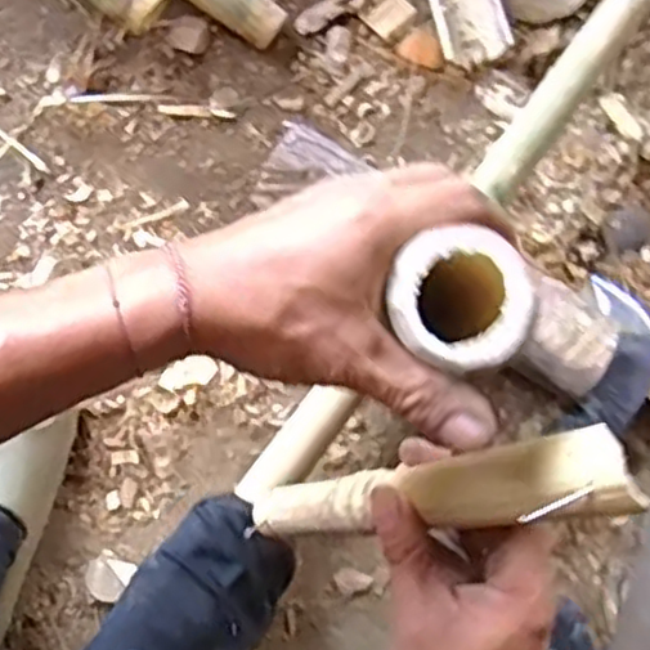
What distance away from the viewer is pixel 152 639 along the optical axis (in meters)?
0.53

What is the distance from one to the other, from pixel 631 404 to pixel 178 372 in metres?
0.32

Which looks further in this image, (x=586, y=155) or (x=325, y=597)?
(x=586, y=155)

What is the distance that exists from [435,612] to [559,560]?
292 millimetres

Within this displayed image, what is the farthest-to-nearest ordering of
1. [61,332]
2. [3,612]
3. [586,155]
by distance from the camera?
[586,155]
[3,612]
[61,332]

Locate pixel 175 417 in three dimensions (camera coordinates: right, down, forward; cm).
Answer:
(-11.0, 6.6, 63.7)

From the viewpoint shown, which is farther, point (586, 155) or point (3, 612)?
point (586, 155)

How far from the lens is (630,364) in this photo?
2.107 feet

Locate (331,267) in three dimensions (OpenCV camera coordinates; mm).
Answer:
(2, -21, 315)

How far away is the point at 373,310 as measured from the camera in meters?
0.32

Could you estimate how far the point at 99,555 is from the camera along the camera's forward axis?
626 millimetres

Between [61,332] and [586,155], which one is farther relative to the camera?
[586,155]

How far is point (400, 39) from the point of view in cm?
70.0

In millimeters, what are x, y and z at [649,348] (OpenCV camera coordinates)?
(230, 15, 660)

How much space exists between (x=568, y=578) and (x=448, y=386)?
1.281 feet

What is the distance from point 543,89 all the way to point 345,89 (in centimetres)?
15.6

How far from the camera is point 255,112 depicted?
68.3cm

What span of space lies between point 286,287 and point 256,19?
418mm

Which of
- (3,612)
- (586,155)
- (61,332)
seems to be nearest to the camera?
(61,332)

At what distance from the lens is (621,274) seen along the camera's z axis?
691 mm

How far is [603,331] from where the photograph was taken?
622 millimetres

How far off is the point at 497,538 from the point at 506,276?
141 mm

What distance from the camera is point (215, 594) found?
550 millimetres
